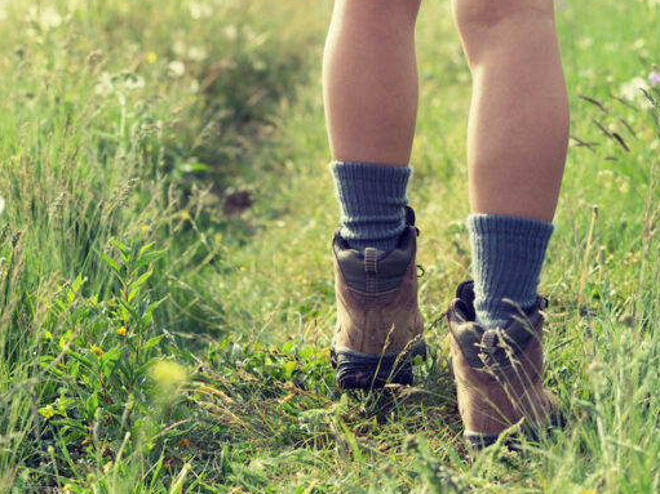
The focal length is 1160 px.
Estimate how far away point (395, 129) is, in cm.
128.5
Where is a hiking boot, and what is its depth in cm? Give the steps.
Position in the image: (377, 314)
Edges: (371, 388), (406, 208)
Apparent size = √((406 − 371)² + (388 − 208)²) = 183 px
True size ≈ 20.8 cm
Depth = focal length × true size ÷ apparent size = 1160 × 20.8 ÷ 183 = 131.8 cm
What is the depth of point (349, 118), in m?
1.291
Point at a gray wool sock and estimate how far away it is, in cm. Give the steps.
Position in the image: (505, 265)
Edges: (496, 326), (513, 216)
Apparent size = √((513 − 496)² + (326 − 216)²) = 111 px
True size ≈ 10.9 cm
Depth = focal length × true size ÷ apparent size = 1160 × 10.9 ÷ 111 = 113.9 cm
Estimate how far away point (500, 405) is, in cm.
113.7
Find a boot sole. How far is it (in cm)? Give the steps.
Position in the image: (376, 369)
Edges: (336, 373), (426, 356)
Apparent size = √((426 − 336)² + (373 − 356)²) = 92 px
True size ≈ 10.3 cm
Depth = focal length × true size ÷ apparent size = 1160 × 10.3 ÷ 92 = 129.9 cm
